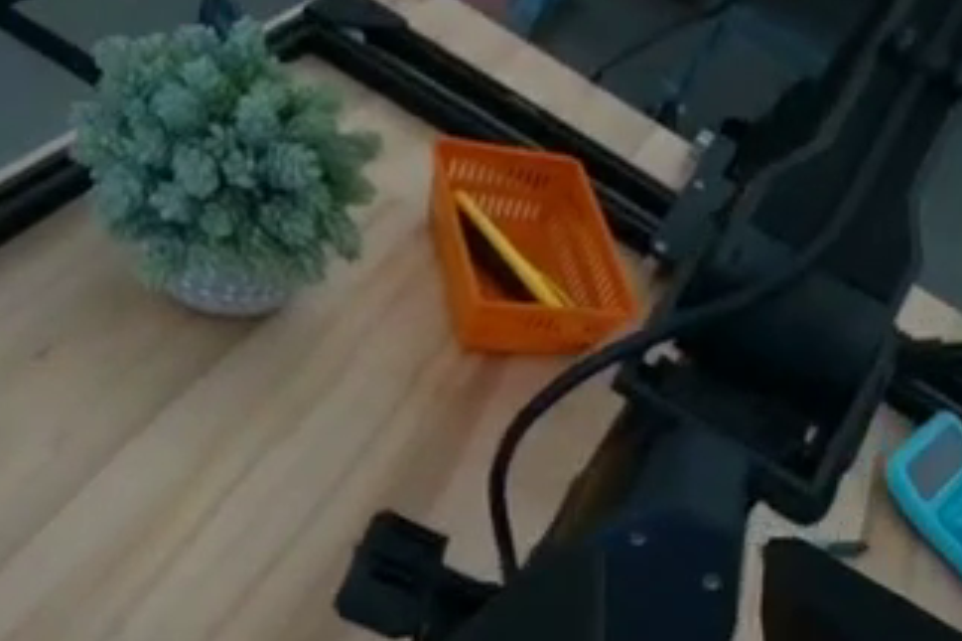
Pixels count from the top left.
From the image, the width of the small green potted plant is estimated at thirteen centimetres.
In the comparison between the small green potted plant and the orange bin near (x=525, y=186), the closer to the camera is the small green potted plant.
